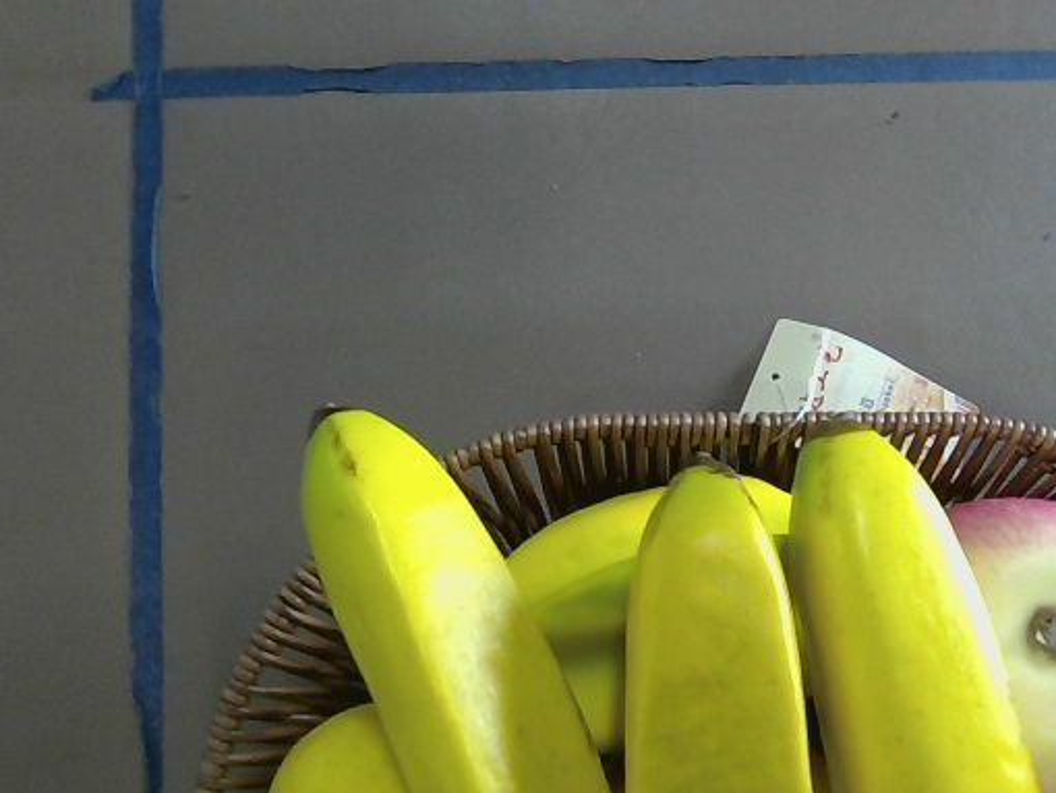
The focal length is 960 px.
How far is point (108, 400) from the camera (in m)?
0.299
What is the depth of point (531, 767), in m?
0.201
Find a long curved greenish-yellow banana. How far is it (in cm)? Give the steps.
Position in the image: (934, 787)
Endpoints: (822, 732), (1007, 697)
Size in the image = √((1007 − 822)² + (732 − 697)²) = 188 px
Physical size ≈ 3.8 cm
Distance = focal length × physical size ÷ size in the image = 960 × 3.8 ÷ 188 = 19.4 cm
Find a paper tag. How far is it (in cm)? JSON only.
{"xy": [814, 367], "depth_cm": 30.5}
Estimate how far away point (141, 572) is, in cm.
29.5
